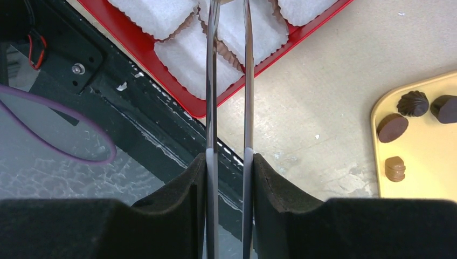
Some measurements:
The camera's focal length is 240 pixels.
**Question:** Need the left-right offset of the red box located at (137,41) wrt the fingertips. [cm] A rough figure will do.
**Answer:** That's 9 cm left.

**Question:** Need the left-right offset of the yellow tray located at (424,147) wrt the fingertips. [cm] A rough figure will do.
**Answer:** That's 24 cm right.

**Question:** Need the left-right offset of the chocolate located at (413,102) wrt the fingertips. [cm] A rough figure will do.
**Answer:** That's 20 cm right.

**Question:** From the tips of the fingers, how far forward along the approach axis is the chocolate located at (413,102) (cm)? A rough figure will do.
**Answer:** It's 10 cm.

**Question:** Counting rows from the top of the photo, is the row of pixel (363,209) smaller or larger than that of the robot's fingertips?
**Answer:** The row number is larger for pixel (363,209).

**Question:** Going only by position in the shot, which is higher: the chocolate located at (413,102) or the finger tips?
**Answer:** In the shot, the chocolate located at (413,102) appears higher than the finger tips.

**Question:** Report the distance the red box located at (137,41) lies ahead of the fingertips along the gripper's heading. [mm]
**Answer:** Approx. 132 mm.

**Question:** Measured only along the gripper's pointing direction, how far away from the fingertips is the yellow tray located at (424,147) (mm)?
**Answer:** Roughly 87 mm.

